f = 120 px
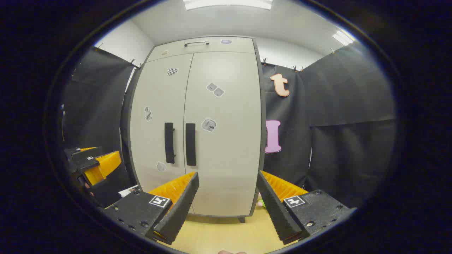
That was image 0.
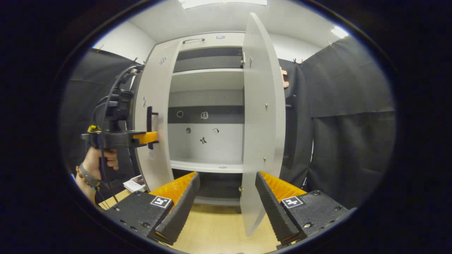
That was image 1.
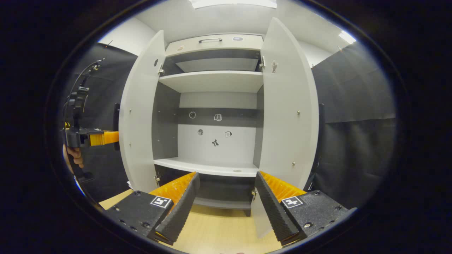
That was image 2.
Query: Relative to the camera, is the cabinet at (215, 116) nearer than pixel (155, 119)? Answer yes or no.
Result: No
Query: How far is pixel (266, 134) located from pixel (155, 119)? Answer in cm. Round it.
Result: Approx. 49 cm
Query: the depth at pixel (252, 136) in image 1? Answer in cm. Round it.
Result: Approx. 28 cm
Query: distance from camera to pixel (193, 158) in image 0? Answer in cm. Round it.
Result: Approx. 32 cm
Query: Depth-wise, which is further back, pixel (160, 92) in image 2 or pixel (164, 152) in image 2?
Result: Pixel (164, 152) in image 2
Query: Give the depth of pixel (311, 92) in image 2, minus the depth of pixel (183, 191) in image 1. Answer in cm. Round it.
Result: 3 cm
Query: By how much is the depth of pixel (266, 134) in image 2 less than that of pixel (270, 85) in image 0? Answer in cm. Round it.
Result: 60 cm
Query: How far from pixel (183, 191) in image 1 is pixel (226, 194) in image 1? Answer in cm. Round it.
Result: Approx. 56 cm
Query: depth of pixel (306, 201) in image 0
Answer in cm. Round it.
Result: Approx. 6 cm
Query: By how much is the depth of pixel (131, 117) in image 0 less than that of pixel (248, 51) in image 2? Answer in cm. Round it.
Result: 7 cm
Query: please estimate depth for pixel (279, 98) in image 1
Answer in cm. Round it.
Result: Approx. 14 cm
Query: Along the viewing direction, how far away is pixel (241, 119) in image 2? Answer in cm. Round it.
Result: Approx. 68 cm
